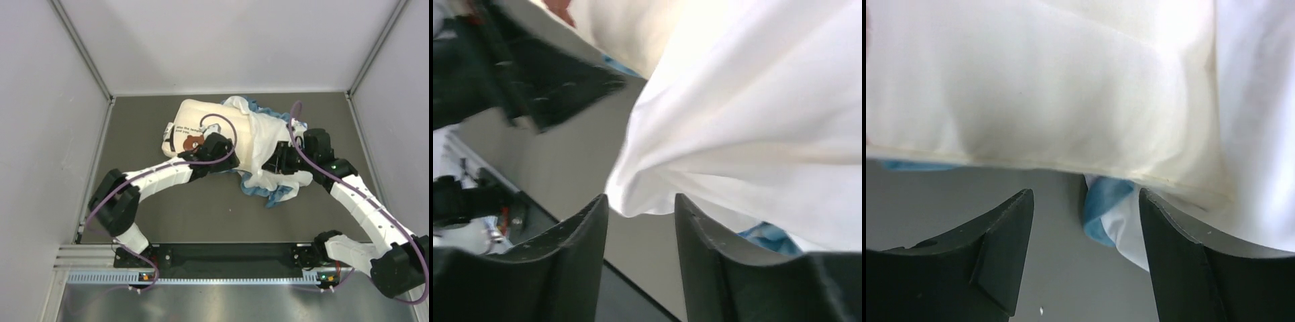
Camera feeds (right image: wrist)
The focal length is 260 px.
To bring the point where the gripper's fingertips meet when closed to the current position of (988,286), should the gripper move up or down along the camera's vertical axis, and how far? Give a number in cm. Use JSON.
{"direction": "down", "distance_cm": 2.1}

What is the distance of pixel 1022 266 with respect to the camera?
126mm

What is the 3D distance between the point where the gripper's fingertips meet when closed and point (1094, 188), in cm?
9.5

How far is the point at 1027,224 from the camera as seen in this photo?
0.137 metres

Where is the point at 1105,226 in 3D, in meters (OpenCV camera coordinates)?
(0.022, 0.060, 0.246)

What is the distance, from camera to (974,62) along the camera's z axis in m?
0.123

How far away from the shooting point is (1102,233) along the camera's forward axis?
25.9cm

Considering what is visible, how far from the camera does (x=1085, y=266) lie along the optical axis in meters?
0.274

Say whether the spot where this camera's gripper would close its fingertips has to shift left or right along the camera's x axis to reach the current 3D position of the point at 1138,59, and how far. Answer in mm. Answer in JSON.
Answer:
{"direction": "right", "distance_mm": 33}

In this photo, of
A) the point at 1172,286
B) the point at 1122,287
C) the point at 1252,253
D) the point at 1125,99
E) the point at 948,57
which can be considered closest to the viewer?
the point at 1252,253

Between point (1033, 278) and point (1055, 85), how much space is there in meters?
0.189

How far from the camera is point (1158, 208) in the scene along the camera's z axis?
0.111 metres

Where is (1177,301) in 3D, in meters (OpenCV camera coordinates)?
(0.032, 0.047, 0.087)

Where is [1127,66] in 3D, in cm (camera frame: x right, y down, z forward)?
(2.7, -5.6, 15.1)

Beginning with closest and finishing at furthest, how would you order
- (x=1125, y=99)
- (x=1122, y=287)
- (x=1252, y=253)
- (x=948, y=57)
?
(x=1252, y=253) → (x=948, y=57) → (x=1125, y=99) → (x=1122, y=287)

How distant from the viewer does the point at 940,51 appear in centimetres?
11.8

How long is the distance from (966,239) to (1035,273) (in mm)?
189

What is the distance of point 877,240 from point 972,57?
0.158m

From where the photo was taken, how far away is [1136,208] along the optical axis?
0.783ft

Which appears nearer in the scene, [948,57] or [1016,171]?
[948,57]

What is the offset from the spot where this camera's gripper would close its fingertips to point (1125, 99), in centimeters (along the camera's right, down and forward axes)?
(2.5, -5.6, 0.5)

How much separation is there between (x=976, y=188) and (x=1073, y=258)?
0.395 feet

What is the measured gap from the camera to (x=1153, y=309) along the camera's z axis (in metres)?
0.332

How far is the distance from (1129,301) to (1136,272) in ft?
0.124

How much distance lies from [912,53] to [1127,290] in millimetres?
305

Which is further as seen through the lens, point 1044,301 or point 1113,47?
point 1044,301

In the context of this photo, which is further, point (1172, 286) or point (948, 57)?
point (948, 57)
